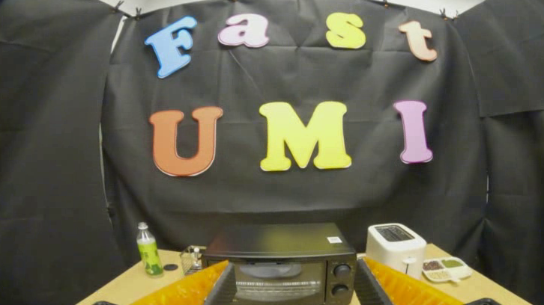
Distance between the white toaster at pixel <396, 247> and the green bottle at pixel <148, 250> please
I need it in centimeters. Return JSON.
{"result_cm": 69.8}
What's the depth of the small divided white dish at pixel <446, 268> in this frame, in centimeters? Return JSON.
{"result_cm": 51.4}
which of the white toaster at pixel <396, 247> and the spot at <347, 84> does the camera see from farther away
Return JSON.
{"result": "spot at <347, 84>"}
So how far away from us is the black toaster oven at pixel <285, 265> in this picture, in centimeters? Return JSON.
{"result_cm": 45.1}
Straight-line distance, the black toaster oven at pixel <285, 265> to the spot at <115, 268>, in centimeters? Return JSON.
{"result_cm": 92.4}
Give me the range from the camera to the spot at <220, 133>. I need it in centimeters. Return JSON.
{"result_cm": 97.0}
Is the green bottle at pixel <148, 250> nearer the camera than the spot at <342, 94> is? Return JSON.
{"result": true}
